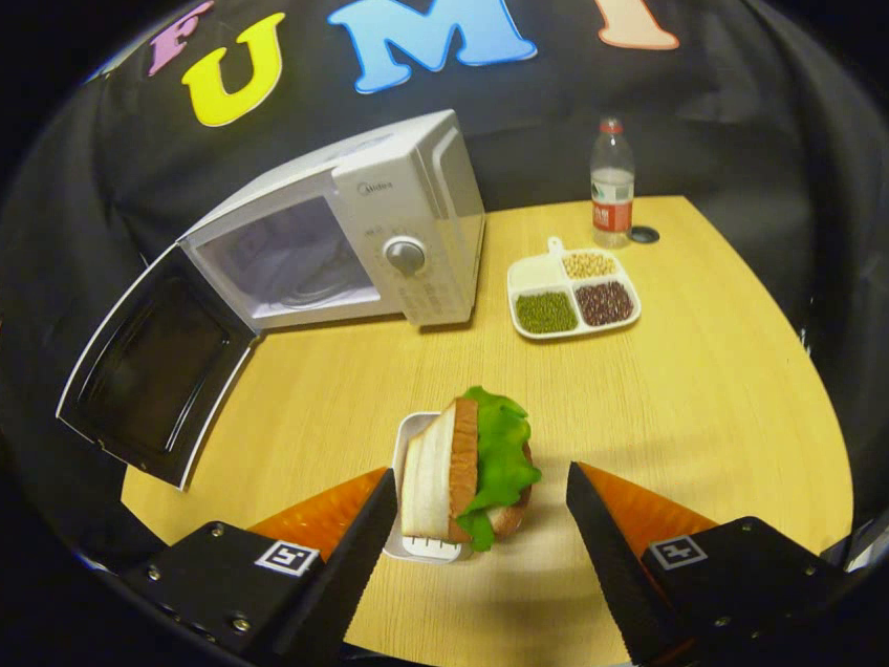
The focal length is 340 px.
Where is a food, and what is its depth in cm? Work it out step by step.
Location: (545, 316)
Edges: (517, 316), (571, 309)
Size in pixels = √((571 − 517)² + (316 − 309)²) = 54 px
Actual size ≈ 6.5 cm
Distance from the camera = focal length × actual size ÷ size in pixels = 340 × 6.5 ÷ 54 = 40.9 cm
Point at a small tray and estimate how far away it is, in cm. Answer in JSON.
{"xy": [537, 274], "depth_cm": 43.6}
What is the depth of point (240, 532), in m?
0.06
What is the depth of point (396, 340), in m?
0.44
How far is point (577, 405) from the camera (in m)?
0.31
